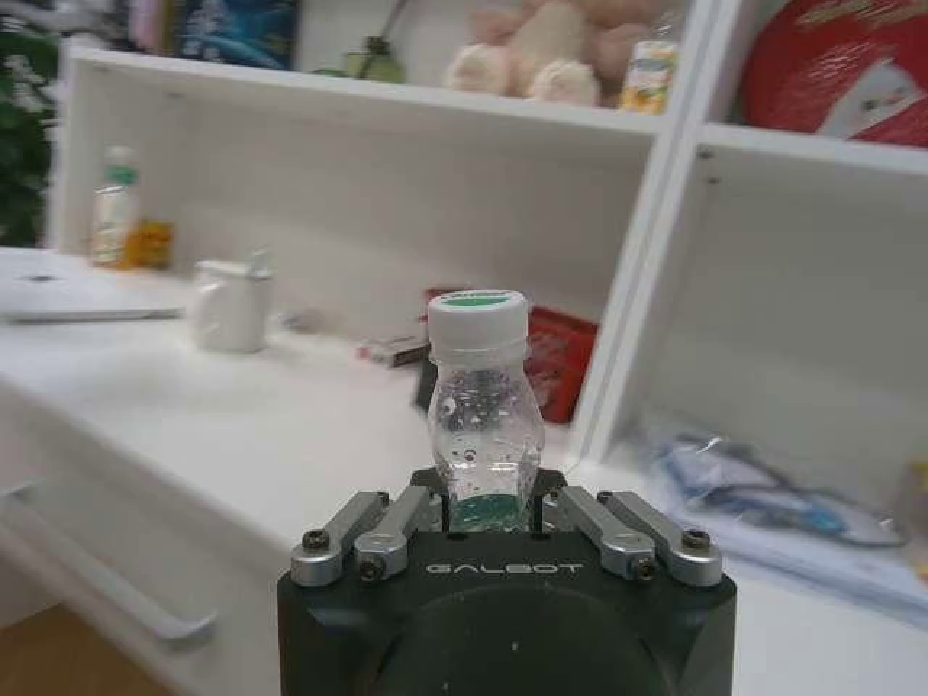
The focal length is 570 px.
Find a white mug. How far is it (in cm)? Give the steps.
Pixel: (229, 308)
Edges: (226, 351), (232, 263)
Size in the image = sqrt((232 - 226)^2 + (351 - 263)^2) = 88 px
Real size ≈ 10.7 cm
Distance = focal length * real size / size in the image = 570 * 10.7 / 88 = 69.3 cm
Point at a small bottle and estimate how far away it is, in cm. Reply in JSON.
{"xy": [118, 206], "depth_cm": 93.9}
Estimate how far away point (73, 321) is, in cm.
66.3
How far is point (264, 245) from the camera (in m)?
1.06
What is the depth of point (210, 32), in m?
0.90
